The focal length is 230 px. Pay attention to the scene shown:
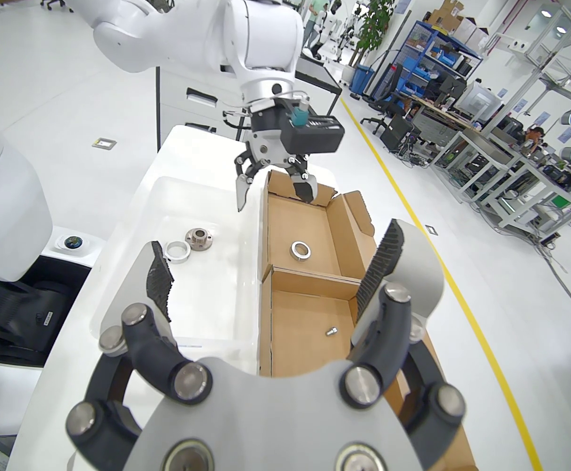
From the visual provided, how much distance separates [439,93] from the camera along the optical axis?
141.51 inches

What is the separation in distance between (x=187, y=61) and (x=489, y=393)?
7.099 feet

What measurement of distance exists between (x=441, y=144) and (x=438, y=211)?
1.734 m

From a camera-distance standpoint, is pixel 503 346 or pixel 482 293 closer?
pixel 503 346

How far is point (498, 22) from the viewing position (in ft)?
12.927

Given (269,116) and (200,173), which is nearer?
(269,116)

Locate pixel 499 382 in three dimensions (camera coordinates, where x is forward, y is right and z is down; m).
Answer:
(1.435, 1.418, 0.978)

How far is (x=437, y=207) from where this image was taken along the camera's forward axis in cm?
285.7

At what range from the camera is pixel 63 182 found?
1285 mm

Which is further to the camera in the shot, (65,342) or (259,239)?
(259,239)

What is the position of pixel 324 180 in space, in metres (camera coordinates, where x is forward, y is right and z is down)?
(0.833, 0.134, -0.204)

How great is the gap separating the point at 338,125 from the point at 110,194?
160.1cm

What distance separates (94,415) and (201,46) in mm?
411

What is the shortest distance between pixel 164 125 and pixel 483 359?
241.0 centimetres

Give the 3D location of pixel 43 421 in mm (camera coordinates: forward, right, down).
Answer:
(236, -286, 222)

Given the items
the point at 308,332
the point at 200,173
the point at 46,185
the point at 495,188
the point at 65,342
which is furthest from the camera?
the point at 495,188

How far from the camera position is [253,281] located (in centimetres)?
46.0

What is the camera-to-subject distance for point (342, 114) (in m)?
3.920

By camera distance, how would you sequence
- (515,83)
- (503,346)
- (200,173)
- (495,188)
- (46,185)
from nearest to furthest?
(200,173) → (46,185) → (503,346) → (495,188) → (515,83)

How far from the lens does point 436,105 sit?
3.457 metres

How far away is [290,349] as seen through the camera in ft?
1.326

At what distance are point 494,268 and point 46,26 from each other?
635.2 cm

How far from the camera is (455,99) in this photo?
3.469 meters
